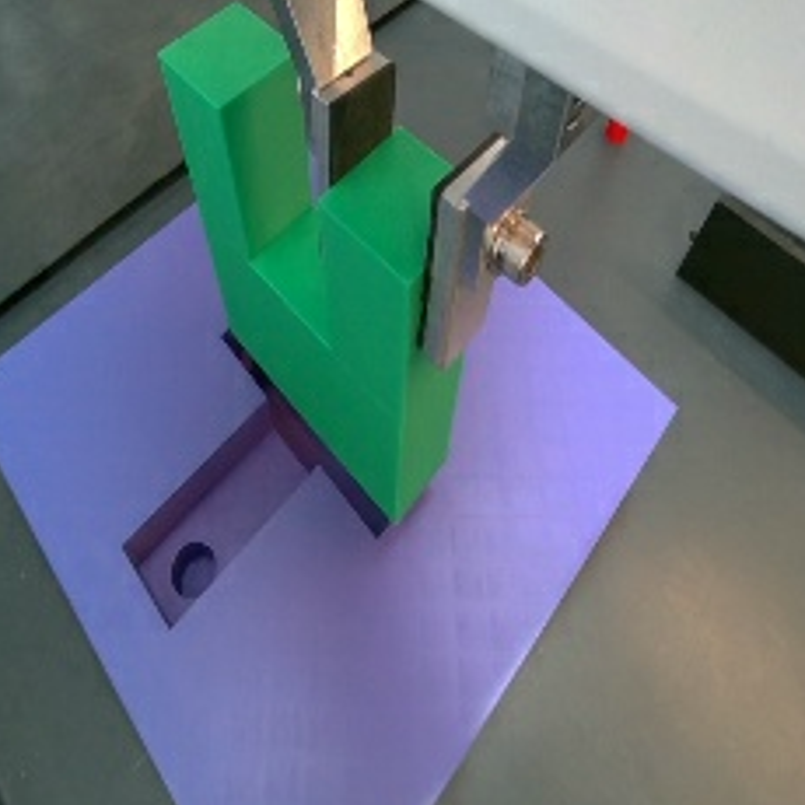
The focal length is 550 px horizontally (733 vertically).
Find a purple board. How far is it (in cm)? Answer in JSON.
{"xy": [334, 680], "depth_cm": 19.7}
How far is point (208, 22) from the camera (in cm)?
17.1
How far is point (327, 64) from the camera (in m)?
0.13
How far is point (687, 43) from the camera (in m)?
0.06
